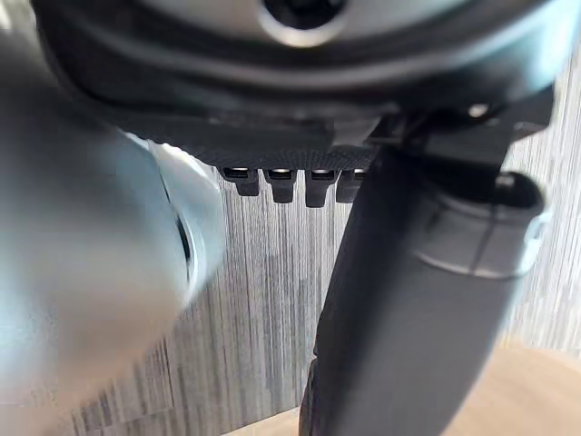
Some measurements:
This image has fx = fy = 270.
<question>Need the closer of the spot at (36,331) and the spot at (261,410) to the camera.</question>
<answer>the spot at (36,331)</answer>
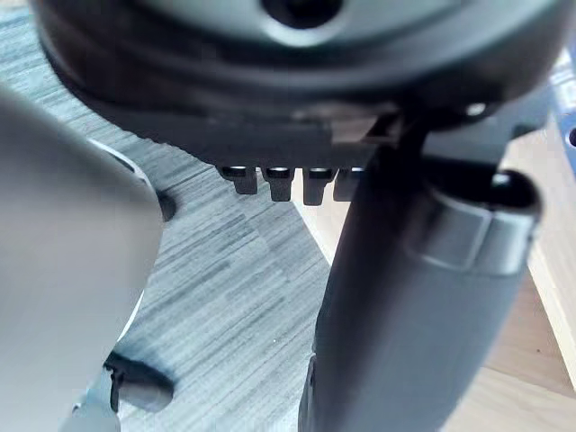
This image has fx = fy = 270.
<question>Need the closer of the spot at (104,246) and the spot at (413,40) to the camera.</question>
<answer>the spot at (413,40)</answer>
